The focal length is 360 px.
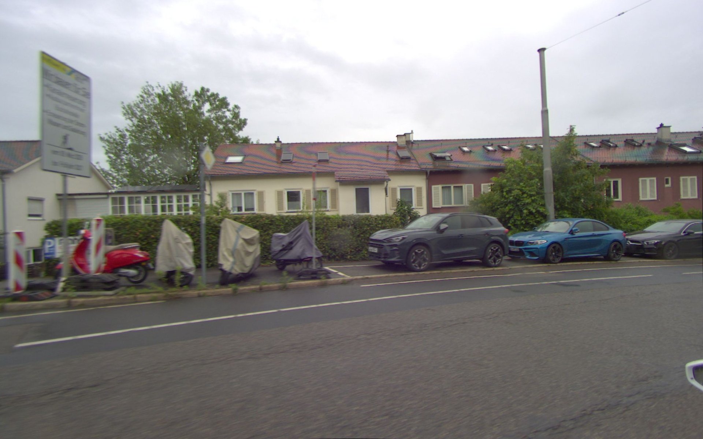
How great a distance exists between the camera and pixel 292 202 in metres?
23.6

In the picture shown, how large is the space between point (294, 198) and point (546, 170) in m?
16.8

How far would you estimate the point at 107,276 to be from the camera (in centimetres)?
721

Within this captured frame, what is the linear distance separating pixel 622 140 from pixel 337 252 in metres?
27.0

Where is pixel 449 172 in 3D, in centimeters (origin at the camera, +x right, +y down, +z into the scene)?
(647, -324, 2451)

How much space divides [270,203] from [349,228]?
12.2 meters

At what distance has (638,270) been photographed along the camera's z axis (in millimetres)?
10197

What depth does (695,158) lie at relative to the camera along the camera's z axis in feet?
80.1

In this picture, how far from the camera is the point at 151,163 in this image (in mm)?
34305

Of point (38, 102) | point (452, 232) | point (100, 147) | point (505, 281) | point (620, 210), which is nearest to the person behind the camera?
point (38, 102)

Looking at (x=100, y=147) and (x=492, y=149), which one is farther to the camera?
(x=492, y=149)

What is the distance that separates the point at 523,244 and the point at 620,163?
1897 cm

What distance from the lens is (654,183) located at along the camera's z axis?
25006mm

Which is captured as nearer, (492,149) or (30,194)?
(30,194)

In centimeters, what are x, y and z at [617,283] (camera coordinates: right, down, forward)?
(609, 136, 836)

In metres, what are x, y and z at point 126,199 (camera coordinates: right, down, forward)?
(-15.67, -1.49, 24.85)

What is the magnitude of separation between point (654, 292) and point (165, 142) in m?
34.2

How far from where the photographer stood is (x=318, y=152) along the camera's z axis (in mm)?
25714

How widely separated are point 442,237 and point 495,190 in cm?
889

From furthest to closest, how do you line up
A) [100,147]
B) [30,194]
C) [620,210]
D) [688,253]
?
[30,194] → [620,210] → [688,253] → [100,147]

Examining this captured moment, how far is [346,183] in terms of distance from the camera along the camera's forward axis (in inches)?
896

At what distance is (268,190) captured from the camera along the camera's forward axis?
23.4 m

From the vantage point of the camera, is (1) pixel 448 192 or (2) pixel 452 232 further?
(1) pixel 448 192
